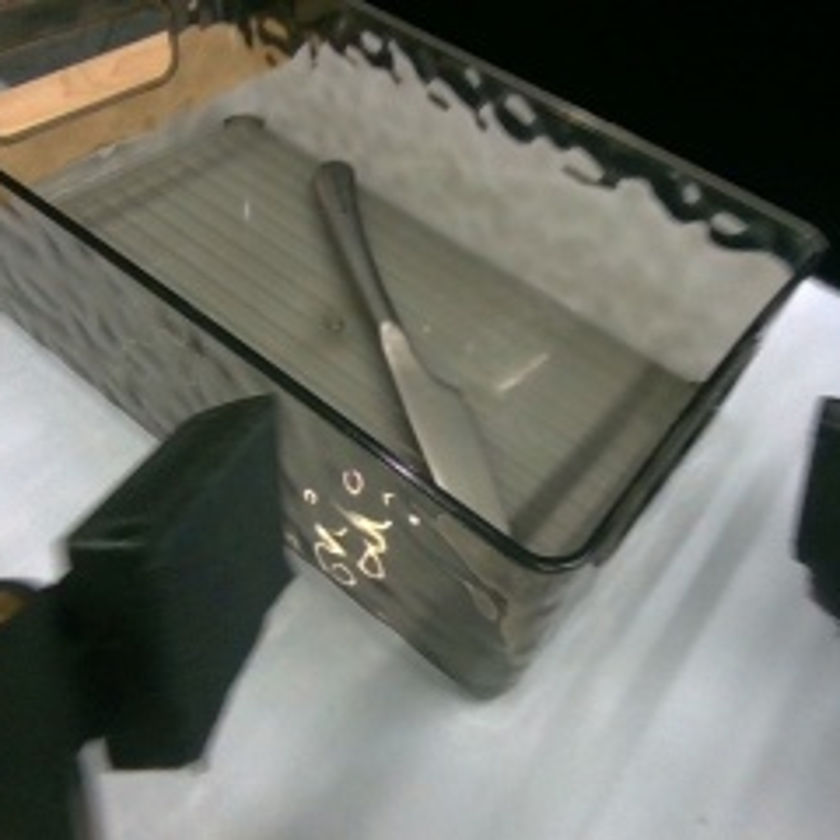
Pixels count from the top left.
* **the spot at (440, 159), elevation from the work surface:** 1.3 inches
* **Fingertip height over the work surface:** 4.5 inches
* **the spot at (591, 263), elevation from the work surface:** 1.0 inches
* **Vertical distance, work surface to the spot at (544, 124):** 2.7 inches
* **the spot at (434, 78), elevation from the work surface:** 2.5 inches
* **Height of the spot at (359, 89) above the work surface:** 1.7 inches
